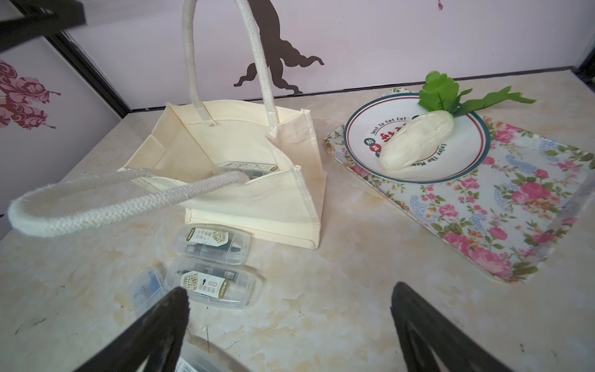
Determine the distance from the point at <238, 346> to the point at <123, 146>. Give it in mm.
591 mm
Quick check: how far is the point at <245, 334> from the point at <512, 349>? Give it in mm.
263 mm
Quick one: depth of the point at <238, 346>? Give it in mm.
240 mm
